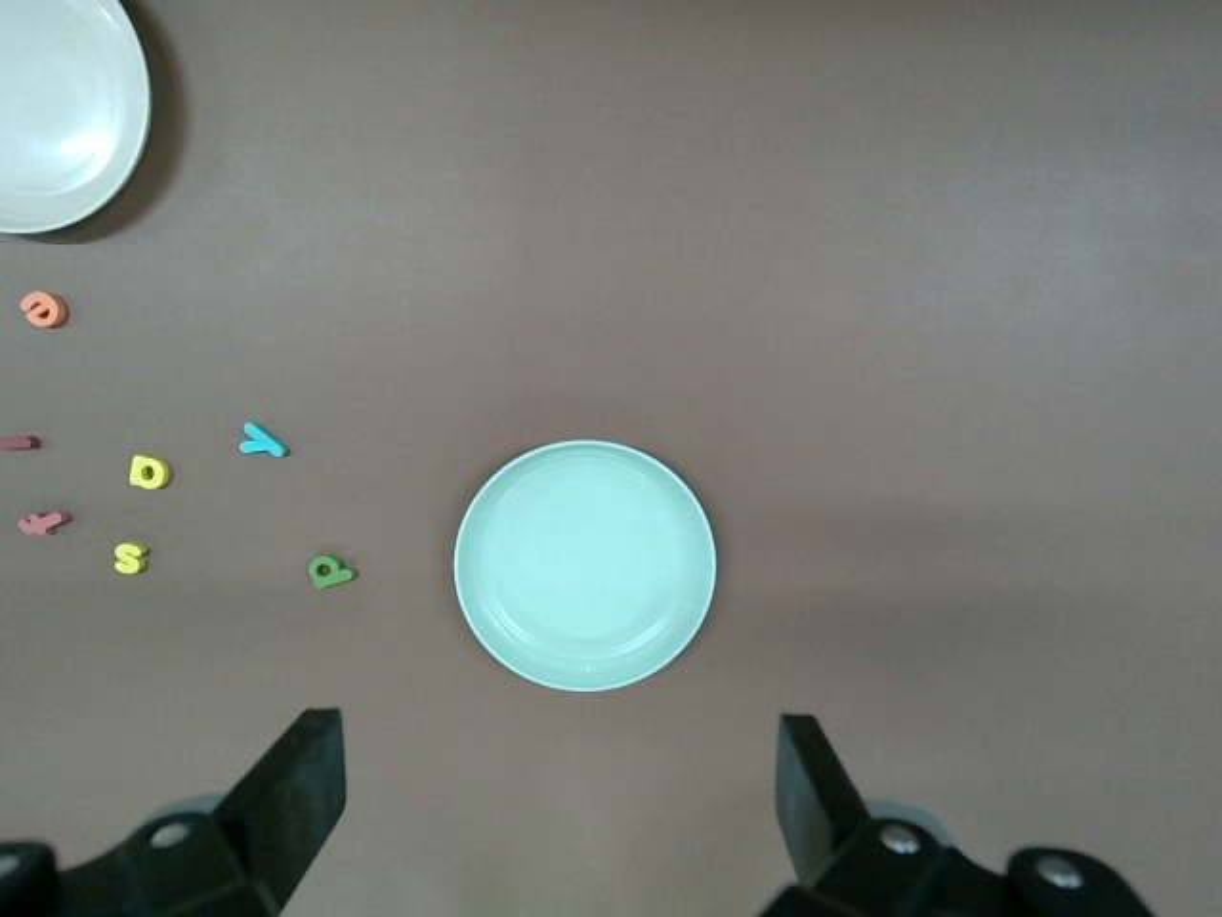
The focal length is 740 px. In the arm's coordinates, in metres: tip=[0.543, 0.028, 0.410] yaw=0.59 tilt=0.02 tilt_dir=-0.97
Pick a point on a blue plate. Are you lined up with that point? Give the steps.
Blue plate: at (583, 554)
Where the gripper would land: (596, 466)
Gap right in the picture ≈ -0.011 m
Gap up in the picture ≈ -0.071 m
Picture right, in the arm's axes = (cos(yaw), sin(yaw)) = (cos(0.59), sin(0.59)) = (0.831, 0.556)
Picture up, in the arm's axes = (-sin(yaw), cos(yaw)) = (-0.556, 0.831)
Move = gap right × picture right + gap up × picture up = -0.011 × (0.831, 0.556) + (-0.071) × (-0.556, 0.831) = (0.030, -0.065) m
Target = tip + move = (0.543, 0.028) + (0.030, -0.065) = (0.573, -0.037) m
Distance to move = √(0.030² + (-0.065)²) = 0.072 m
Lined up (within 0.02 m)? 0.072 ≥ 0.02, so no
